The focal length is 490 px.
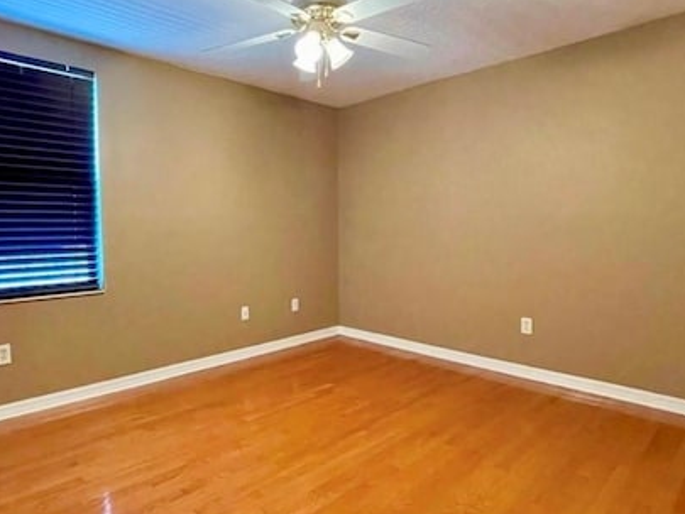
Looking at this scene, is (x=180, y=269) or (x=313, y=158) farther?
(x=313, y=158)

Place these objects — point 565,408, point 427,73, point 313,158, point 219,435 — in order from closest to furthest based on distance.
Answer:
point 219,435 < point 565,408 < point 427,73 < point 313,158

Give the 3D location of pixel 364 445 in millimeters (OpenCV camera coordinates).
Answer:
(103, 988, 2603)

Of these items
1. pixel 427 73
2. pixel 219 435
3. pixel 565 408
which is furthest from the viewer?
pixel 427 73

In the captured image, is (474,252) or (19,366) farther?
(474,252)

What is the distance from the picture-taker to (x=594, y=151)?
339 cm

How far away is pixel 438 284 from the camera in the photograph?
13.9 feet

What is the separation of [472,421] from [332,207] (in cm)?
257

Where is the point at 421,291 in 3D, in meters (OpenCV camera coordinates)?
(0.67, 0.30, 4.35)

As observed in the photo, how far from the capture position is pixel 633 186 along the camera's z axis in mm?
3256

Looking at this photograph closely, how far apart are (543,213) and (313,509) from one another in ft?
8.57

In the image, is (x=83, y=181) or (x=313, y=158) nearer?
(x=83, y=181)

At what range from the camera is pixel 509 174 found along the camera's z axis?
3.79 metres

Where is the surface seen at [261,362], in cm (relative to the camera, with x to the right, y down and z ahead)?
(-69, 88, 401)

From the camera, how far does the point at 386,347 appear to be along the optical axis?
455 cm

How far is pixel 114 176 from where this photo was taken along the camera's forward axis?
320cm

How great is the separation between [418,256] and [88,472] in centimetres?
301

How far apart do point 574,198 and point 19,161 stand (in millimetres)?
3600

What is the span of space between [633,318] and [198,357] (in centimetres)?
302

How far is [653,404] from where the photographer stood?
324cm

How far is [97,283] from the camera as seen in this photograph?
3171 millimetres

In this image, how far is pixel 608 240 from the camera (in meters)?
3.38

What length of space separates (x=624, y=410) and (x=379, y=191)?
2.49 m
